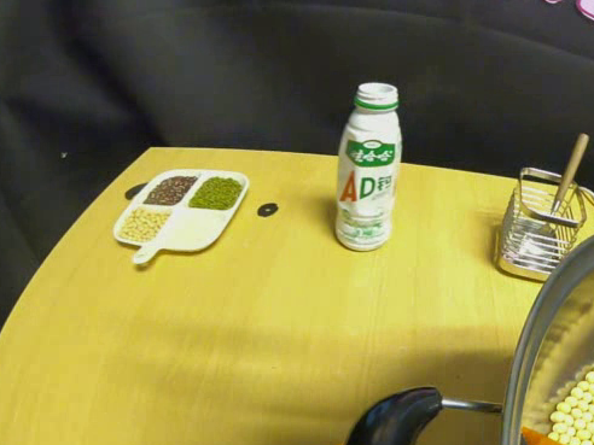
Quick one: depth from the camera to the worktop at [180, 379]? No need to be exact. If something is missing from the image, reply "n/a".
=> 32 cm
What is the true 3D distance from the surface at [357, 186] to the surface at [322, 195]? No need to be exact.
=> 16 cm
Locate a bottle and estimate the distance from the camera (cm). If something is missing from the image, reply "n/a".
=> [370, 168], 37 cm
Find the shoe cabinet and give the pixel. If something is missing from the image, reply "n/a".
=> n/a
